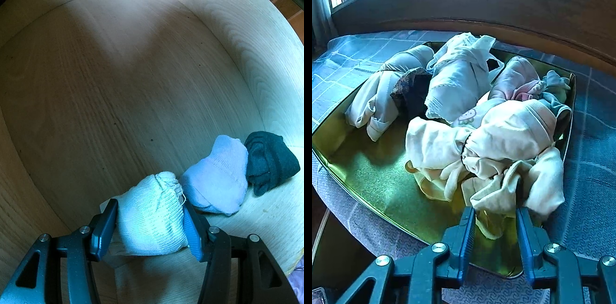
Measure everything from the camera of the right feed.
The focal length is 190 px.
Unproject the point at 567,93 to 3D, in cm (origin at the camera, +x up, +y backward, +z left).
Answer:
(8.6, -22.4, -14.1)

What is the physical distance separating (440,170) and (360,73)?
379 millimetres

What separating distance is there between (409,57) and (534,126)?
22.8 centimetres

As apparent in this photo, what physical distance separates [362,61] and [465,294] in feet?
1.826

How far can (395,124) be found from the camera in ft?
0.837

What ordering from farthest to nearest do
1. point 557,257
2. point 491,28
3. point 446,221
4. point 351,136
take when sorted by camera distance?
point 491,28
point 351,136
point 446,221
point 557,257

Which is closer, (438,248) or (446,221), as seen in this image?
(438,248)

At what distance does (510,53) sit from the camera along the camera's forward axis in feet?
0.888

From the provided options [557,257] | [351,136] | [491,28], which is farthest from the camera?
[491,28]

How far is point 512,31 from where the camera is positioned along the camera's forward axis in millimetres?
373

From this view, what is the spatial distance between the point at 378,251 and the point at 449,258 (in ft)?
0.437

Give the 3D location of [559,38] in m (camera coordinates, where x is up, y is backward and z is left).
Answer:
(0.259, -0.323, -0.199)

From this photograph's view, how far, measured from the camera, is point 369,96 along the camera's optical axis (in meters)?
0.221

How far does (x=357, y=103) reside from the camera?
0.220 meters

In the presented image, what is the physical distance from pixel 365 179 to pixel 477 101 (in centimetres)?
16.3

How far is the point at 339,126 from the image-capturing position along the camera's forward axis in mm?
230

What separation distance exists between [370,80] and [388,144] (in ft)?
0.329

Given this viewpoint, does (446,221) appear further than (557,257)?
Yes

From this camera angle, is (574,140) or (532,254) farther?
(574,140)

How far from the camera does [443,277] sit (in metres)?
0.063

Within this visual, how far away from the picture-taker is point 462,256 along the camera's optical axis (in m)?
0.072

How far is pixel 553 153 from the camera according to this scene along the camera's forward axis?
11.6 cm

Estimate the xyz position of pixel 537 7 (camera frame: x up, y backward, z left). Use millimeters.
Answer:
(321, -298, -142)
